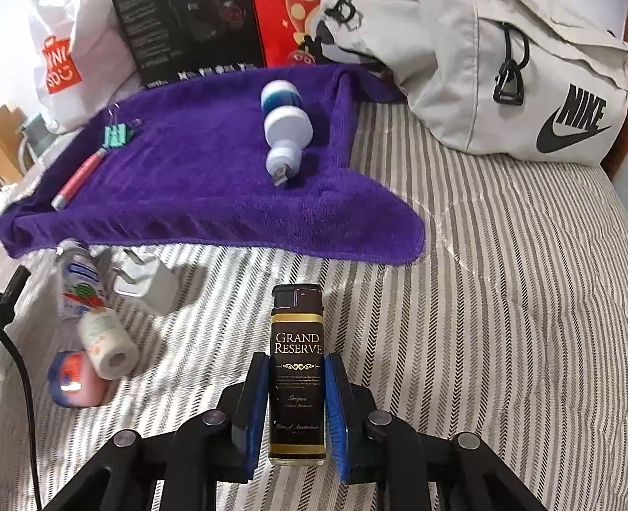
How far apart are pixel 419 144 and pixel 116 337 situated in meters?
0.264

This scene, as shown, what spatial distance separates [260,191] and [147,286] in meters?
0.101

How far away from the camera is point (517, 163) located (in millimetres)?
223

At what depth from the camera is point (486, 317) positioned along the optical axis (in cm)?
14.5

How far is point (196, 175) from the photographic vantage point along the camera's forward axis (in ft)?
0.723

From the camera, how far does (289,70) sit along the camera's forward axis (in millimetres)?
263

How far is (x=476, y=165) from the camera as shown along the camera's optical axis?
21.9 cm

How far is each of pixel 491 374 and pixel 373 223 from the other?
0.103 metres

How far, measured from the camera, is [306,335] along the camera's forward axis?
0.118 metres

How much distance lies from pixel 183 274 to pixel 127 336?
5.5 centimetres

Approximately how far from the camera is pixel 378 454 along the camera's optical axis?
0.064m

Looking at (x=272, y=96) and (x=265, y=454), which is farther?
(x=272, y=96)

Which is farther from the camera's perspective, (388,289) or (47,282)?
(47,282)

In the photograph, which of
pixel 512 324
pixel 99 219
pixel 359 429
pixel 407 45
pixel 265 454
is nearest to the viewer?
pixel 359 429

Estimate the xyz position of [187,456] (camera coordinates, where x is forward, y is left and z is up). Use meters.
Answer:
(0.055, 0.031, -0.049)

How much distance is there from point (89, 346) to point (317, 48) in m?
0.357

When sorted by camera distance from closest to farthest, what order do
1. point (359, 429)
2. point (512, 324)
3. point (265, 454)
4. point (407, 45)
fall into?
point (359, 429) → point (265, 454) → point (512, 324) → point (407, 45)

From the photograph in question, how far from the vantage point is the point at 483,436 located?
109 millimetres

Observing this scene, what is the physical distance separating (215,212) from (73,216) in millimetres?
130

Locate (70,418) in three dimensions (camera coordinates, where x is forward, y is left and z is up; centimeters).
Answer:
(11.7, 15.5, -9.9)

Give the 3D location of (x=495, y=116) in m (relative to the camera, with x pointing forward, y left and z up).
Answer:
(0.180, -0.142, 0.112)

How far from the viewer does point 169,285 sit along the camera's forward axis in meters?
0.156

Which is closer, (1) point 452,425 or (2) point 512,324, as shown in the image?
(1) point 452,425
